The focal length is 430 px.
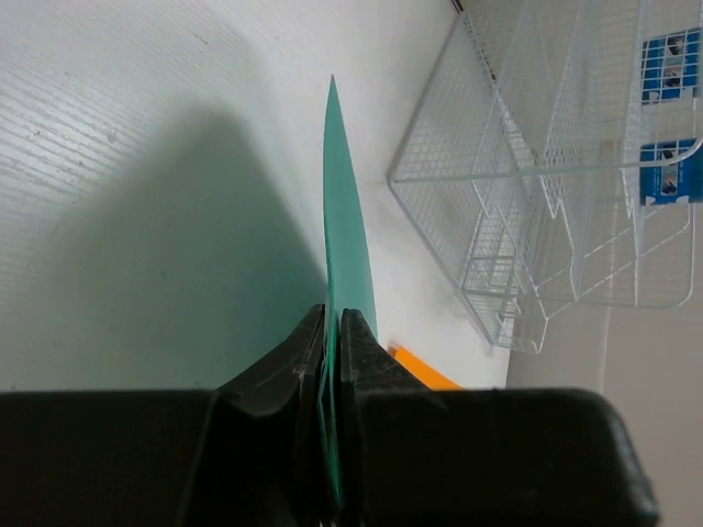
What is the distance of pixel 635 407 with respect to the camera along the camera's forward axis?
0.715m

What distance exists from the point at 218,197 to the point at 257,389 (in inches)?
8.77

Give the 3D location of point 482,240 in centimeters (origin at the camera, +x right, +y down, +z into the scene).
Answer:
(19.2, -4.3, 64.5)

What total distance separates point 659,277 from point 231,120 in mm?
783

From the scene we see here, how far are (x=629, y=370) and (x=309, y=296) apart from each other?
2.163 feet

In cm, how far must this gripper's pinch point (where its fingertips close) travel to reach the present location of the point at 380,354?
5.2

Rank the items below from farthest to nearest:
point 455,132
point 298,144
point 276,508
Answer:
point 455,132
point 298,144
point 276,508

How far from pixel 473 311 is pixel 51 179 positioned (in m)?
0.539

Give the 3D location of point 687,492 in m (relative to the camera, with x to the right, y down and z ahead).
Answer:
(0.506, 0.339, 0.649)

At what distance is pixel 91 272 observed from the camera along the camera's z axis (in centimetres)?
22.0

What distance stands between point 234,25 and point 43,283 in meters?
0.198

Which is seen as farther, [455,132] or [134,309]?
[455,132]

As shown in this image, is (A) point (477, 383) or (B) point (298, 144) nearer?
(B) point (298, 144)

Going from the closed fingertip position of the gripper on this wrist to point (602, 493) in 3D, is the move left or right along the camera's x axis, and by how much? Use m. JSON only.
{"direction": "right", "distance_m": 0.023}

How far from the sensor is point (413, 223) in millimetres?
476

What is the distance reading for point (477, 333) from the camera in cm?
64.7

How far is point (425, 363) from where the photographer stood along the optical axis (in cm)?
51.2

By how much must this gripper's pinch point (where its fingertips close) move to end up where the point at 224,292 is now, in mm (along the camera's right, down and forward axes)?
(-81, -1, 136)

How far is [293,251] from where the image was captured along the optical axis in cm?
33.4

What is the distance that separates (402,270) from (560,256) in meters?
0.527

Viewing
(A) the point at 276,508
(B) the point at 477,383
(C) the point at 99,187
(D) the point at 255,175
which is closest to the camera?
(A) the point at 276,508

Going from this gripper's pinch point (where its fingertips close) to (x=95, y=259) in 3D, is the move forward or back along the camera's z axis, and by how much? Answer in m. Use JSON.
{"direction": "forward", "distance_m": 0.071}

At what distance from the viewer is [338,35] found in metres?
0.365

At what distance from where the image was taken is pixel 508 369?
849mm

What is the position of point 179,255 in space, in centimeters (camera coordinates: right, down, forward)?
(-10.6, -0.9, 25.8)

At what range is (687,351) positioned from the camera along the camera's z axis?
0.697m

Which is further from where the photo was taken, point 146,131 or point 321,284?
point 321,284
